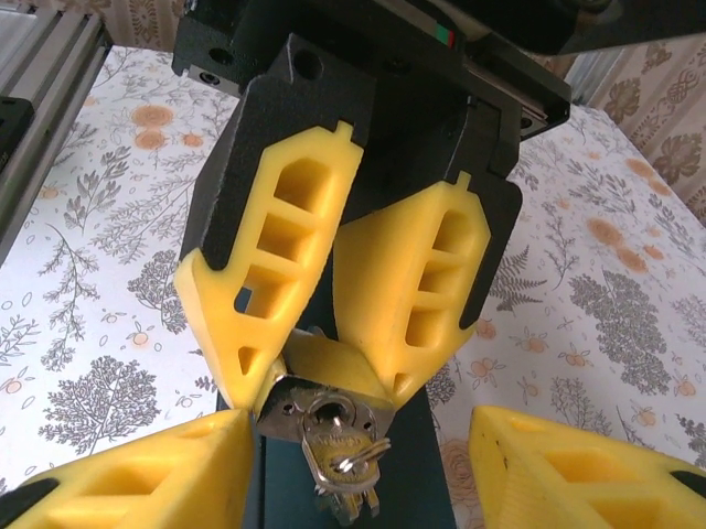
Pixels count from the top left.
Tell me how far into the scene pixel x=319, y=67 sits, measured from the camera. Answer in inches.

Around 3.4 in.

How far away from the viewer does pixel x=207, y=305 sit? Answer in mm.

That's 83 mm.

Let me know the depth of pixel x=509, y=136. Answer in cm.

Roughly 10.4 cm from the viewpoint.

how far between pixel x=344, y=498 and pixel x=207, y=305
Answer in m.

About 0.047 m apart.

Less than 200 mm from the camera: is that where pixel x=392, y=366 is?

yes

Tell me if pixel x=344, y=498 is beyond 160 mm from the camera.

no

